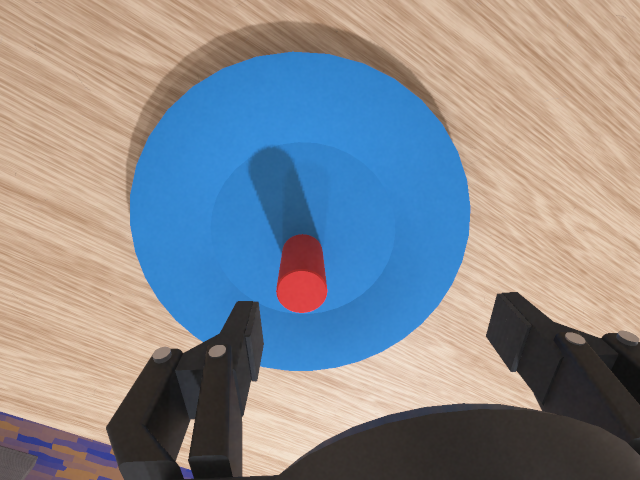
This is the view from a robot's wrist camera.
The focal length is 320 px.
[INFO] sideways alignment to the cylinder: Left: 3 centimetres
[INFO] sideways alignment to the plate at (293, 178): Left: 4 centimetres
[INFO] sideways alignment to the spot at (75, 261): Left: 20 centimetres
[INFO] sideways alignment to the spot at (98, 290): Left: 19 centimetres
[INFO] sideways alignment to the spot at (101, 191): Left: 17 centimetres
